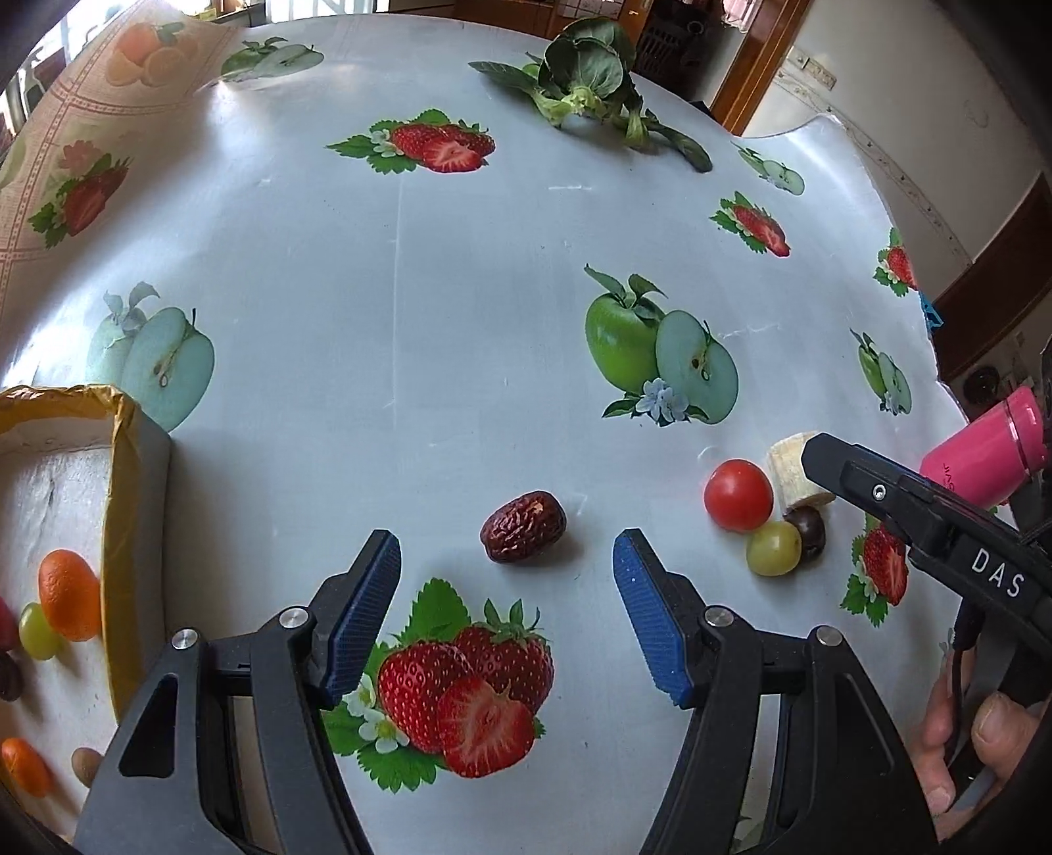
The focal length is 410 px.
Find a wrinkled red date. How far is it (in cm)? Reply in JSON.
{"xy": [522, 525], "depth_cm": 12.8}
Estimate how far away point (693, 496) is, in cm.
16.1
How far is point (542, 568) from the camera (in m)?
0.139
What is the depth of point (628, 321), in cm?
18.1
